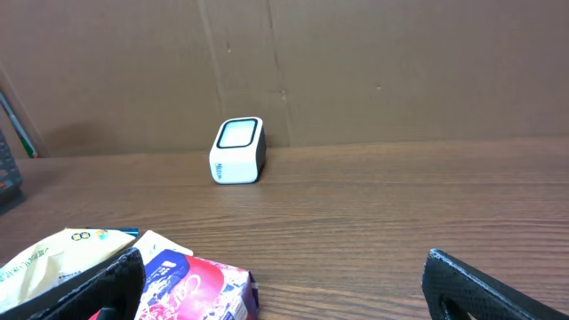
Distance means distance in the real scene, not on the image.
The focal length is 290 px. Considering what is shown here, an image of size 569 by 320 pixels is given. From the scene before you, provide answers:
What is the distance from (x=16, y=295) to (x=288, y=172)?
1.302 ft

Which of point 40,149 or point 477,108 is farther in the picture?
point 40,149

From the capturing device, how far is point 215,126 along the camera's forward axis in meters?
0.687

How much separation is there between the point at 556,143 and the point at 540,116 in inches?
2.08

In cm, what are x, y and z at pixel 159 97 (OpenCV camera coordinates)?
(-29.4, -14.8, 69.0)

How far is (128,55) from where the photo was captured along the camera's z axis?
661 mm

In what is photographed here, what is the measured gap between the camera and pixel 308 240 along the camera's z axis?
1.218 feet

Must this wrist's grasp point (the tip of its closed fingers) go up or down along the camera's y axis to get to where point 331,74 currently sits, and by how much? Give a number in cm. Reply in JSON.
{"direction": "up", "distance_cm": 20.2}

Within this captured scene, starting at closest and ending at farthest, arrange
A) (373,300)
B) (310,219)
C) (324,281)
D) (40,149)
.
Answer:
(373,300) < (324,281) < (310,219) < (40,149)

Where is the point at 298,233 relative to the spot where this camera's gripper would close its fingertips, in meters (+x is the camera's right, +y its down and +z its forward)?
(0.022, 0.065, 0.292)

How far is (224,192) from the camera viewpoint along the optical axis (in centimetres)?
51.6

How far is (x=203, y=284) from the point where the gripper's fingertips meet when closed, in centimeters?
19.2

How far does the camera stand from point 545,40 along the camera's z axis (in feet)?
1.523

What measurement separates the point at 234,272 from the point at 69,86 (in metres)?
0.756

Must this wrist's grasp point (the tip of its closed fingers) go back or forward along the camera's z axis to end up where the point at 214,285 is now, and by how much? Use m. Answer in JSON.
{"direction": "forward", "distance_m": 0.159}

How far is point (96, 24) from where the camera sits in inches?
25.42

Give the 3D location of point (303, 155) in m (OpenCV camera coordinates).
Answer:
(0.046, -0.008, 0.607)

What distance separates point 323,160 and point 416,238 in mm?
257

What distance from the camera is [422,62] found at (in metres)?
0.521

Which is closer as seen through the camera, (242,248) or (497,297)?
(497,297)

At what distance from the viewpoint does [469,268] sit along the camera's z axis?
2.99 inches

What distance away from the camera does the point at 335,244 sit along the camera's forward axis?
0.358 metres

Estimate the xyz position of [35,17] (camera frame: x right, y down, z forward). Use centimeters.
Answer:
(-58.4, -33.5, 67.7)

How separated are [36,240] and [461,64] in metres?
0.781

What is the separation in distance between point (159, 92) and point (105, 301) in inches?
26.87

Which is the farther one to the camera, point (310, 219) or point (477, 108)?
point (477, 108)

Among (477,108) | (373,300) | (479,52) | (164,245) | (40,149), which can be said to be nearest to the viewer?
(373,300)
